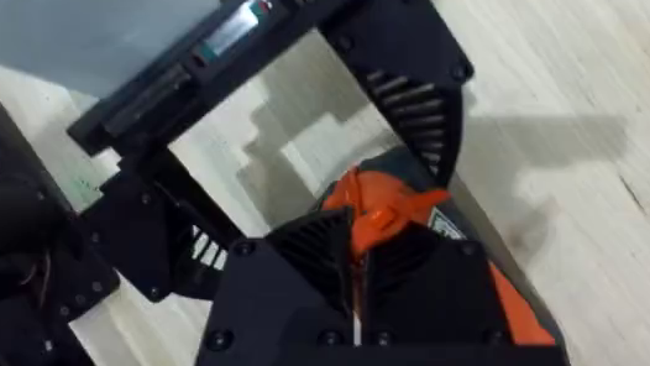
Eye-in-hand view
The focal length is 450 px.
- I need to know which is nearer the camera, the point at (256, 220) or the point at (230, 1).
A) the point at (256, 220)
B) the point at (230, 1)
- B
- I need to know which is nearer the camera, the point at (641, 126) or the point at (226, 145).
A) the point at (641, 126)
B) the point at (226, 145)
- A
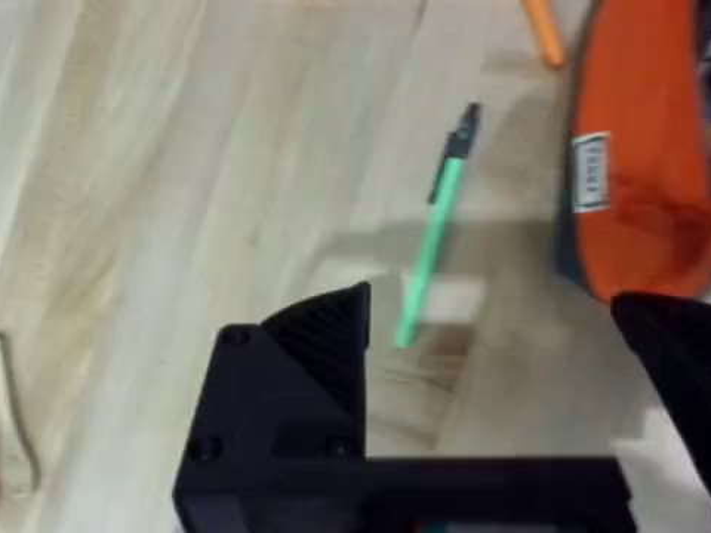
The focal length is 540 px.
- I need to know which is nearer the camera, the green pen @ (428, 253) or the point at (65, 373).
A) the point at (65, 373)
B) the green pen @ (428, 253)
- B
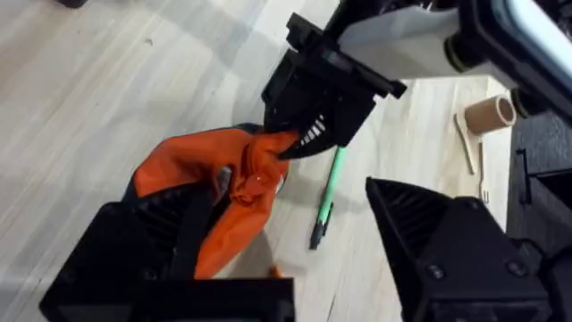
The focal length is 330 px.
- I need to know which is nearer the camera, the tape roll @ (492, 113) or the green pen @ (326, 193).
A) the tape roll
B) the green pen
- B
